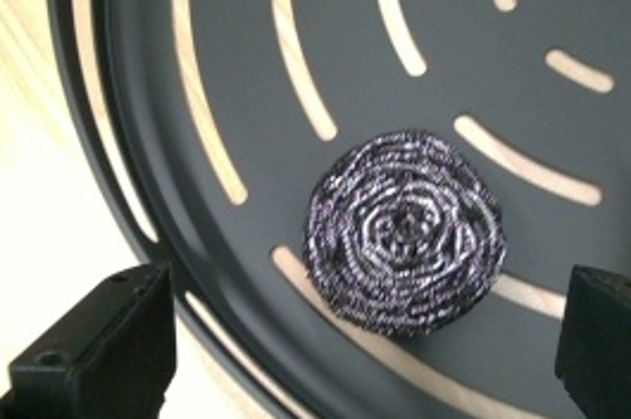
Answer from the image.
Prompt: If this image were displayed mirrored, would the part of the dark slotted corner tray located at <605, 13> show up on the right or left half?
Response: Left

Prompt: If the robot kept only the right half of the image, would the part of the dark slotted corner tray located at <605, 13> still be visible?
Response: Yes

